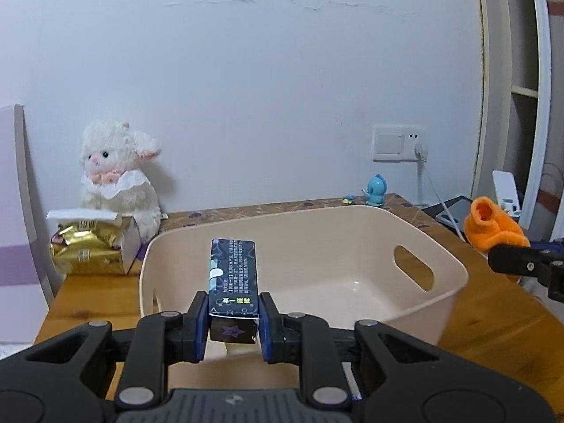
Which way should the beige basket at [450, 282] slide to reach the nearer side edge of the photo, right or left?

right

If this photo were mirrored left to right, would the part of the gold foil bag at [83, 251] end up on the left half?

no

